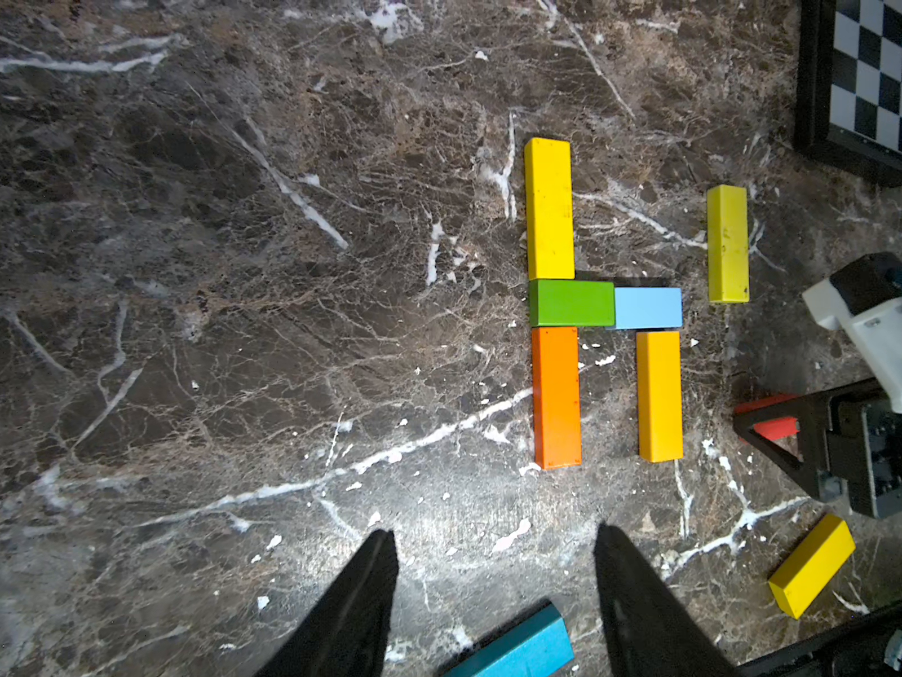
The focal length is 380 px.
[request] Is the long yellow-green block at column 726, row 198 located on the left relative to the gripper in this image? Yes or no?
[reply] no
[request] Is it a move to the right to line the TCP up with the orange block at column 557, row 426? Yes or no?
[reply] yes
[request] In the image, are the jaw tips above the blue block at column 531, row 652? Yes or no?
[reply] yes
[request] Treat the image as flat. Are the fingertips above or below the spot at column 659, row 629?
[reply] above
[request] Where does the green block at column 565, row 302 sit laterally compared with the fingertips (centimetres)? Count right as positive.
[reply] 5.1
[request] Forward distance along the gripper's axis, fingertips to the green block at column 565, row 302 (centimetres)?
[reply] 17.8
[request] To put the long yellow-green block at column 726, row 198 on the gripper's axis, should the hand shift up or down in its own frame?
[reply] up
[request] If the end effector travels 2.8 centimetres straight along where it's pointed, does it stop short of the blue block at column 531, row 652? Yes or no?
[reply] yes
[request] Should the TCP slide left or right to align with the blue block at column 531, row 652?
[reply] right
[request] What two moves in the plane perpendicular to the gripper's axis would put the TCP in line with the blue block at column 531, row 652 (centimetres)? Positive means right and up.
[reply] [2.6, -19.7]
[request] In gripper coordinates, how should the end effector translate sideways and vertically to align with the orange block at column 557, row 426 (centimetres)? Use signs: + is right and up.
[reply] [4.5, -8.3]
